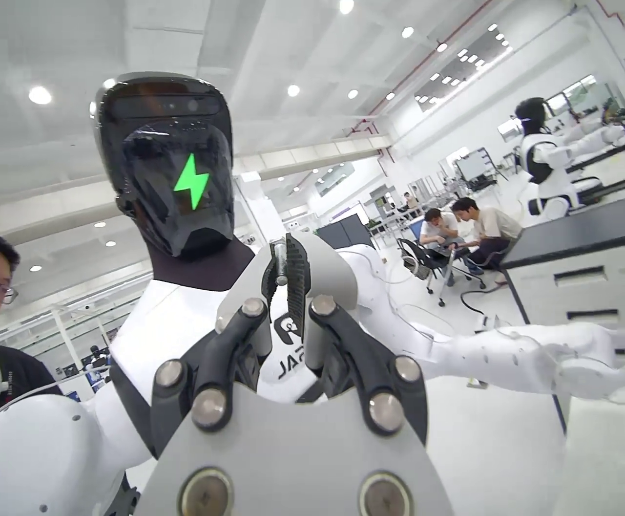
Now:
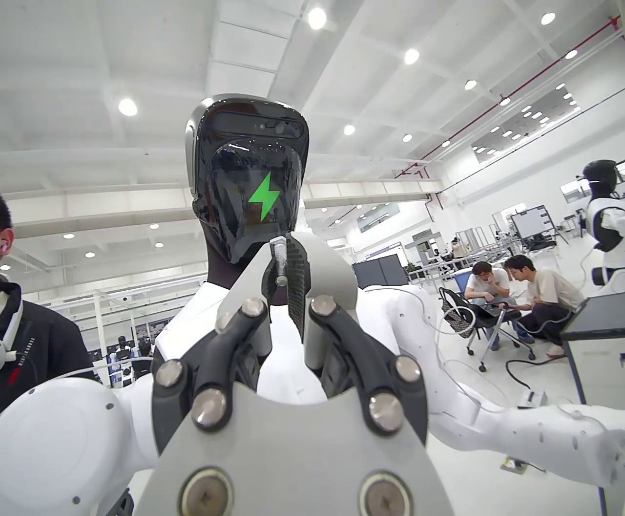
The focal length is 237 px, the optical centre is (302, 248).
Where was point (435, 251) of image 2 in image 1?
[392, 204]
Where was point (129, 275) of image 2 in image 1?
[85, 282]
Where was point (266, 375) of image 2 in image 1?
hidden
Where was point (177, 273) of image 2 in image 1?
[137, 270]
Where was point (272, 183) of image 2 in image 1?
[199, 166]
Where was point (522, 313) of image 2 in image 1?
[471, 250]
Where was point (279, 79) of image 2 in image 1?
[208, 41]
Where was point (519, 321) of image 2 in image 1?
[468, 257]
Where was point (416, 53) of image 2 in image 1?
[351, 1]
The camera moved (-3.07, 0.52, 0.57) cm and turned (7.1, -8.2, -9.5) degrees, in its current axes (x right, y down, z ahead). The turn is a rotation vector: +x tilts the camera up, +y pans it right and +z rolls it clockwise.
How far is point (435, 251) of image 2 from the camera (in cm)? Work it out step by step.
Same point in image 1: (392, 204)
Lens distortion: small
With the camera's turn undone = (392, 204) rotated by (-7.1, 8.2, 9.5) degrees = (436, 251)
Shift in x = 436 - 435 = 1 px, too small to triangulate
Estimated depth: about 626.1 cm
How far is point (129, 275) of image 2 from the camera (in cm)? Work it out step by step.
Same point in image 1: (85, 282)
Lens distortion: small
With the camera's turn undone = (85, 282) rotated by (-7.1, 8.2, 9.5) degrees = (133, 276)
Shift in x = 133 - 129 = 4 px, too small to triangulate
Estimated depth: about 580.5 cm
